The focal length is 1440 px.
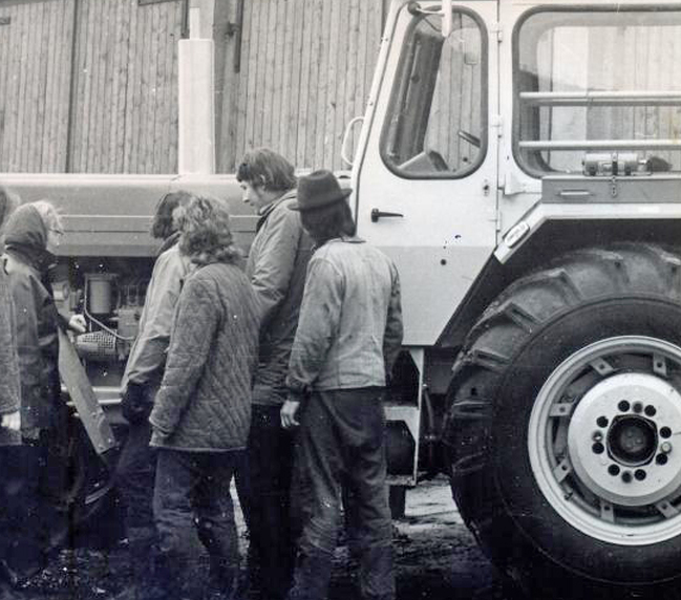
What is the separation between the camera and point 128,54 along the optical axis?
13.6 metres

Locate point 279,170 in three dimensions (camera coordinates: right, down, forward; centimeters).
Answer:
(-25, -54, 600)

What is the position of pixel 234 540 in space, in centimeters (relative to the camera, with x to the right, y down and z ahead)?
(-42, 95, 567)

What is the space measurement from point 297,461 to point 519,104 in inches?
66.7

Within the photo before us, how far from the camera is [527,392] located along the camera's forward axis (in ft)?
18.0

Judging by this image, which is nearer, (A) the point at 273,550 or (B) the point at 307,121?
(A) the point at 273,550

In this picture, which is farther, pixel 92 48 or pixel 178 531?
pixel 92 48

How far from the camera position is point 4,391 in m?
5.55

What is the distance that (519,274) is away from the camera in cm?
590

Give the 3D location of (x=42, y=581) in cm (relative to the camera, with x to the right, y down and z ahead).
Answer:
(-137, 129, 658)

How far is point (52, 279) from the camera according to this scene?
693cm

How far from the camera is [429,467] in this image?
6.06 meters

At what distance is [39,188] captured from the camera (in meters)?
6.91

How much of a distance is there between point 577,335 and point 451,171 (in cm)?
89

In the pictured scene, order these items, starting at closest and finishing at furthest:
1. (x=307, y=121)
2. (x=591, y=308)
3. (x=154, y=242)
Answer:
(x=591, y=308) < (x=154, y=242) < (x=307, y=121)

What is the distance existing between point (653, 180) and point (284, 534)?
6.82 ft

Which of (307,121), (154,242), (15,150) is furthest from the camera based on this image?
(15,150)

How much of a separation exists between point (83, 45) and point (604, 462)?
9754 millimetres

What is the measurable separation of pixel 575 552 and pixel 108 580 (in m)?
2.32

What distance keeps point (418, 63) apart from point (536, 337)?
134 cm

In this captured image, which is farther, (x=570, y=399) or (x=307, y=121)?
(x=307, y=121)

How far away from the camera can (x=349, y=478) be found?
5.69m

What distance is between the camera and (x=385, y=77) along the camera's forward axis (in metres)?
5.96
